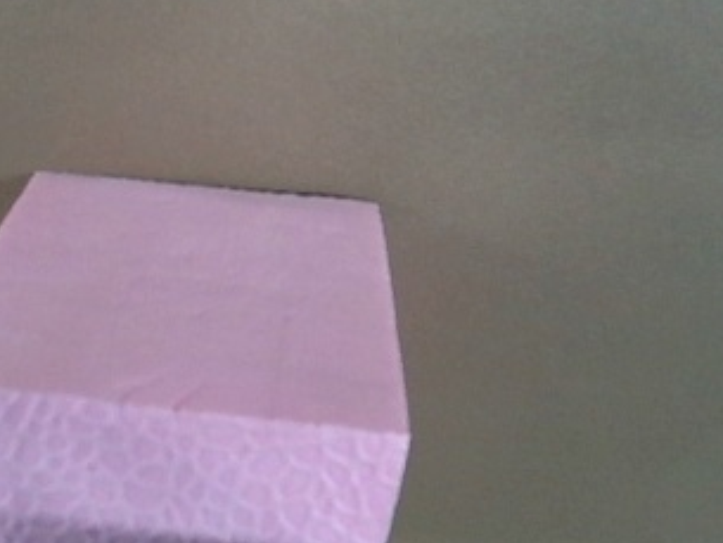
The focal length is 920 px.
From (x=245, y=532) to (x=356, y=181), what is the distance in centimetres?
6.5

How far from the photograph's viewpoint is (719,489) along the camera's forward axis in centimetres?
20.1

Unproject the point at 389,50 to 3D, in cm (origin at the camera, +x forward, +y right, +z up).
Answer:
(14.6, 0.4, 3.5)

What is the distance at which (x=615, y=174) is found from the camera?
162 millimetres

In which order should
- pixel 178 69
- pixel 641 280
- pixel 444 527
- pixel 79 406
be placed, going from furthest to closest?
pixel 444 527 → pixel 641 280 → pixel 178 69 → pixel 79 406

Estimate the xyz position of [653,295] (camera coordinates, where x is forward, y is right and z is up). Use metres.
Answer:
(0.175, 0.052, -0.004)

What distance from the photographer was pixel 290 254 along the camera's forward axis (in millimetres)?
136

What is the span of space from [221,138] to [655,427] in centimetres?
10.4

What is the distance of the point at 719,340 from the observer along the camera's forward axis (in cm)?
18.2

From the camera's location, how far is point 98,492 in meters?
0.110

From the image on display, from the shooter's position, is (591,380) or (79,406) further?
(591,380)

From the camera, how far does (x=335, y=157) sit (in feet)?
0.507

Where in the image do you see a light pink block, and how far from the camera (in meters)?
(160, 406), 0.104 meters

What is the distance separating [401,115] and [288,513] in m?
0.069

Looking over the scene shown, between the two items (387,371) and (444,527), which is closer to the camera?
(387,371)

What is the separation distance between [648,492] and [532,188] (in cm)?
7.6

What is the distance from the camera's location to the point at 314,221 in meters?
0.148

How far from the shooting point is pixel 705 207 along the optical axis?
6.58 inches
